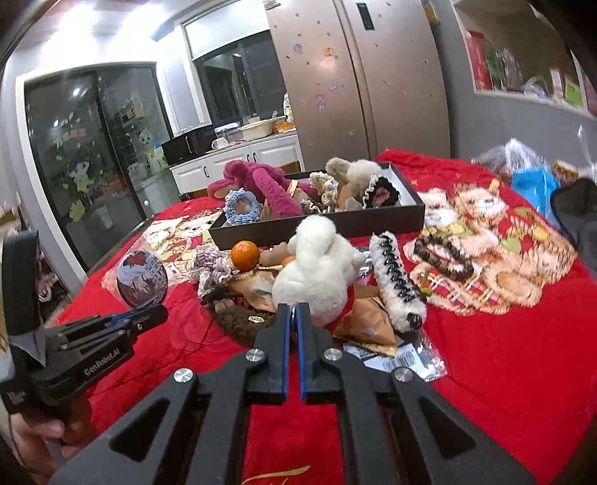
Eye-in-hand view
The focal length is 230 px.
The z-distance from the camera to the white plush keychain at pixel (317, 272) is 5 inches.
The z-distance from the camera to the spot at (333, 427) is 5 inches.
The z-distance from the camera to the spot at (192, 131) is 66 inches.
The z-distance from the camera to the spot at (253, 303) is 8 inches.
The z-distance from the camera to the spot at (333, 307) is 5 inches.
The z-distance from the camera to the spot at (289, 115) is 63 inches.
